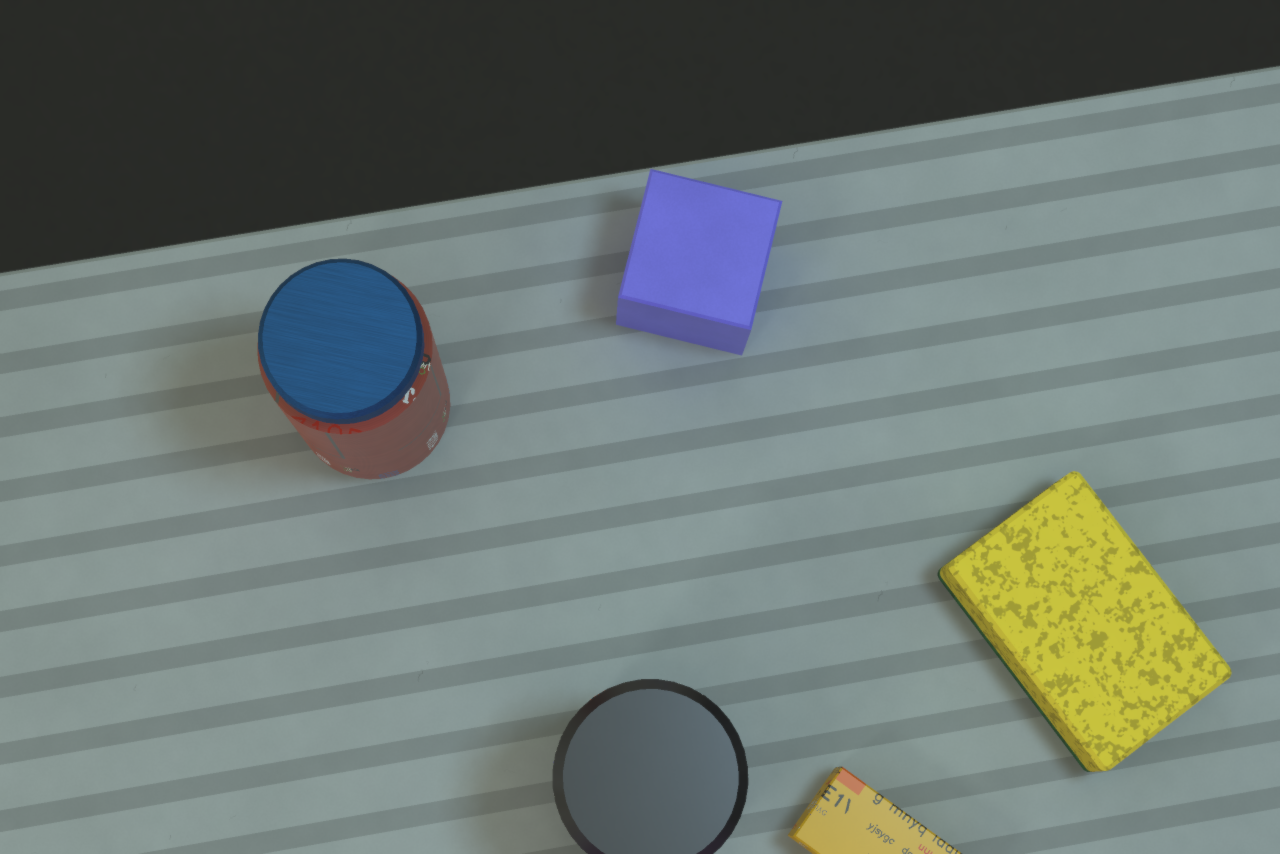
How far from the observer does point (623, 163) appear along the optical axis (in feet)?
6.08

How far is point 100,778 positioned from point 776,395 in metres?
0.33

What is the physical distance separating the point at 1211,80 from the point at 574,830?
44.7 centimetres

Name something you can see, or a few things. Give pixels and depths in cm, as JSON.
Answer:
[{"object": "can", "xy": [650, 772], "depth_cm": 85.9}, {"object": "block", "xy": [697, 262], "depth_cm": 94.6}]

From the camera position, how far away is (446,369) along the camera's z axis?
3.260ft

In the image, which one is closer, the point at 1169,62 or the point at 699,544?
the point at 699,544

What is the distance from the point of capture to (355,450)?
900 millimetres

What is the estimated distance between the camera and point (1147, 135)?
3.344 ft

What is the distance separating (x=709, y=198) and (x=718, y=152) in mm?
914

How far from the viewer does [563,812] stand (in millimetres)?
858

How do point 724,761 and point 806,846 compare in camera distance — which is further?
point 806,846

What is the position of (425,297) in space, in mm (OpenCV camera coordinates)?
(-94, -56, 999)

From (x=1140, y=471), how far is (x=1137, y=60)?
3.144 ft

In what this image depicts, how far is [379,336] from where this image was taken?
33.32 inches

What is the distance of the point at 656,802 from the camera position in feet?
2.81

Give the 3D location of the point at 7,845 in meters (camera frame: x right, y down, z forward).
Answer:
(-0.264, 0.175, 0.956)

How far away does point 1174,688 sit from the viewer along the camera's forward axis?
37.21 inches

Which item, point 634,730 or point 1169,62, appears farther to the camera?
point 1169,62
